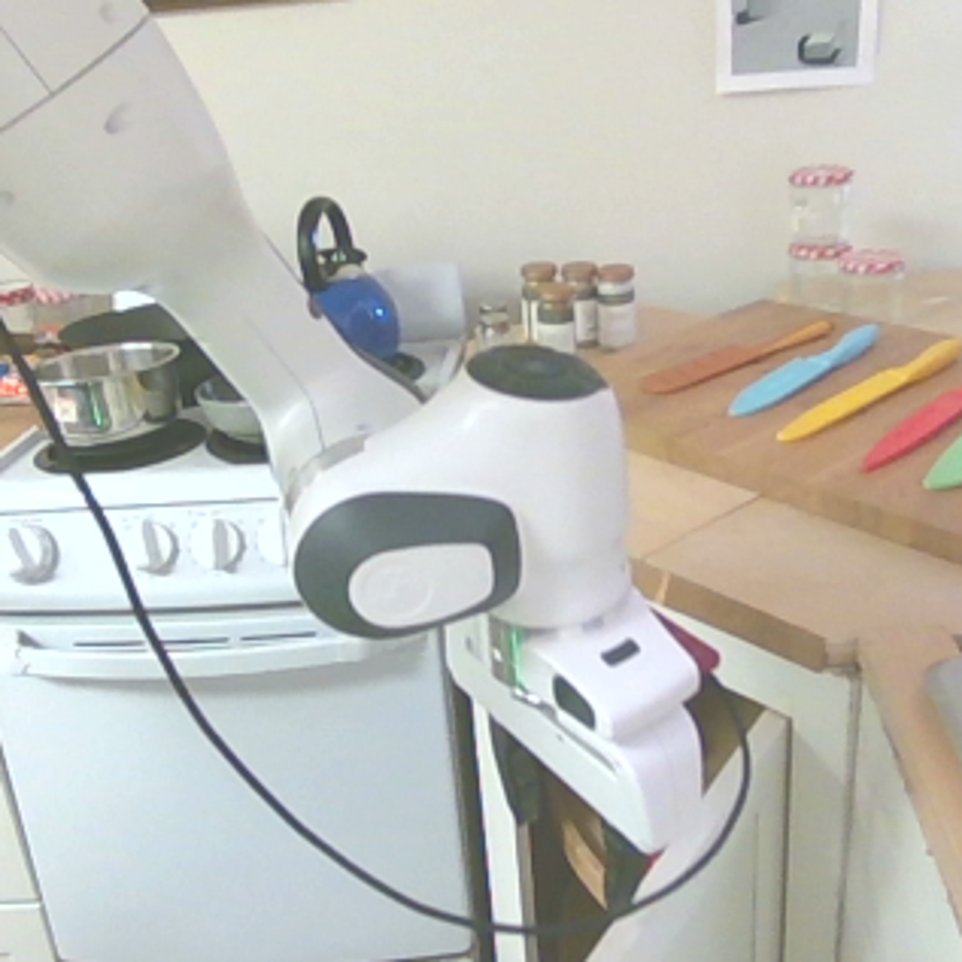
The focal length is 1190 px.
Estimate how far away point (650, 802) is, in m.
0.608
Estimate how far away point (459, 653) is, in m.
0.746
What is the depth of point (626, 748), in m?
0.602
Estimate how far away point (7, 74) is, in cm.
42.2
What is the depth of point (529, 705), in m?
0.689
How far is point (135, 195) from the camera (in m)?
0.456
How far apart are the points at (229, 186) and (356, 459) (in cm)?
14.7
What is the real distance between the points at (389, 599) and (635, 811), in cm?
18.2
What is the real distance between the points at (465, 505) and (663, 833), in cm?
20.9
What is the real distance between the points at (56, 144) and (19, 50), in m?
0.034
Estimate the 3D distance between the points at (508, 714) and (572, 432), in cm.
22.5
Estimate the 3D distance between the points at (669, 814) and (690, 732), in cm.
4.5
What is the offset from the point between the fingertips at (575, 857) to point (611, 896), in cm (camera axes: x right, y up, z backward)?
1.8, -0.7, 5.0
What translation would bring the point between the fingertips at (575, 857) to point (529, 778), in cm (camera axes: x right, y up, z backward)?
-2.8, 4.8, -1.0
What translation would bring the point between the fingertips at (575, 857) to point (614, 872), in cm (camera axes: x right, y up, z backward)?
1.8, 1.3, 6.6
